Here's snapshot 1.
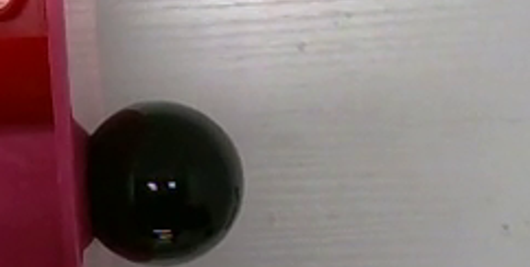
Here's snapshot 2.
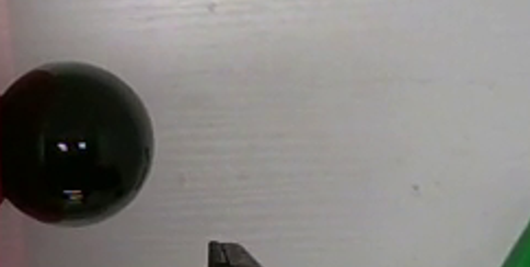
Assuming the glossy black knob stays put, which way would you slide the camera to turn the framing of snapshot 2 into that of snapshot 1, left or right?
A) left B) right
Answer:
A)
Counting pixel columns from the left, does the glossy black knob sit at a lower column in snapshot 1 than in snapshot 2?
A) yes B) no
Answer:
B)
